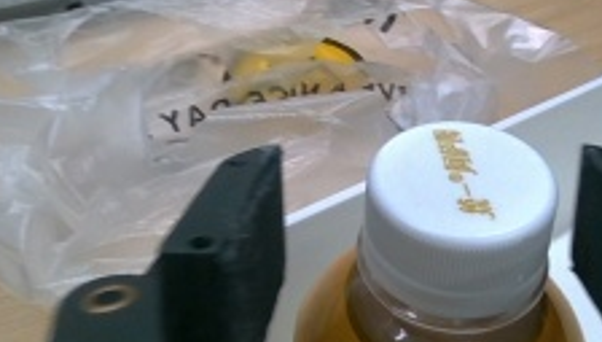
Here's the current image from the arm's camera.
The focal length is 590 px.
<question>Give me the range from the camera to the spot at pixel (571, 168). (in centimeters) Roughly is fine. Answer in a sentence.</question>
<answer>That's 27 centimeters.</answer>
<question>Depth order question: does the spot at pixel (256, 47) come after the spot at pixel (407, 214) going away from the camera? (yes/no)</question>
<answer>Yes.</answer>
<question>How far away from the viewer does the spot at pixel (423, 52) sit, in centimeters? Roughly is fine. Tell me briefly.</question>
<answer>Maybe 36 centimeters.</answer>
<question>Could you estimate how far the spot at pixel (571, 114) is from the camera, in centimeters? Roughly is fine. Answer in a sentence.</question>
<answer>It's roughly 26 centimeters from the lens.</answer>
